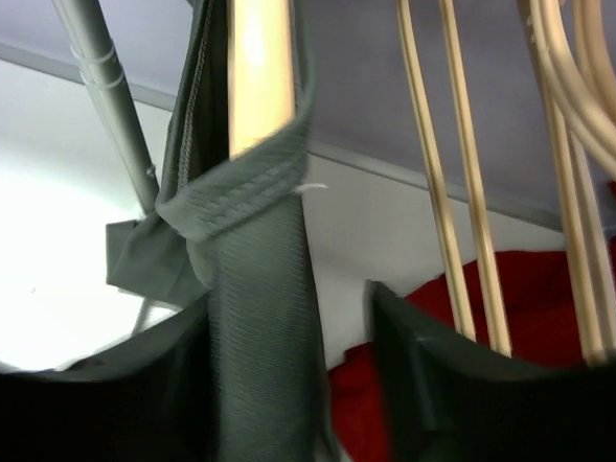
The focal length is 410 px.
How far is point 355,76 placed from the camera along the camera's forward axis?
440mm

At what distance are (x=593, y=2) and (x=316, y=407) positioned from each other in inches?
5.82

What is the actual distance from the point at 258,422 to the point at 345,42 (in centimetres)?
38.7

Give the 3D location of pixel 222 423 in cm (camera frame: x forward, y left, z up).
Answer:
(9.4, 2.0, -4.5)

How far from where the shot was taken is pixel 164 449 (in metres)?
0.08

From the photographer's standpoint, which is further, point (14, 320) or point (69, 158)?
point (69, 158)

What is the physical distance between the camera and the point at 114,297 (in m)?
0.44

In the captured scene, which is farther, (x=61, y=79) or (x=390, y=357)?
(x=61, y=79)

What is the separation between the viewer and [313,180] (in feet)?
1.74

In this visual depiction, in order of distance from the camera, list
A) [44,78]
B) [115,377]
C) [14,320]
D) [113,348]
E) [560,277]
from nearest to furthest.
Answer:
[115,377], [113,348], [14,320], [560,277], [44,78]

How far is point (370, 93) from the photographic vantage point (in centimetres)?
45.6

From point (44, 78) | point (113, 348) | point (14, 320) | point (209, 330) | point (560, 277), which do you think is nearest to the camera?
point (113, 348)

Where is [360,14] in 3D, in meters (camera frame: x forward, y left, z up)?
(0.368, -0.047, 0.194)

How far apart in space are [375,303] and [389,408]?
32 mm

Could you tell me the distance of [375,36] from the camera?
386 millimetres

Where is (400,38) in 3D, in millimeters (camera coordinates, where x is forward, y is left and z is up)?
(382, -85, 179)

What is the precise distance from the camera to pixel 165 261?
0.42 meters

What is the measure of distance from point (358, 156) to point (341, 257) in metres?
0.15

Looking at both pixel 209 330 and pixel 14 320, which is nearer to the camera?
pixel 209 330

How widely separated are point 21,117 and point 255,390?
1.809ft

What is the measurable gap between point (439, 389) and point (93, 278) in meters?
0.45

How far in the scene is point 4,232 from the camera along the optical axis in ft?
1.44

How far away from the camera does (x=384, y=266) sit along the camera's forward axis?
0.50 metres
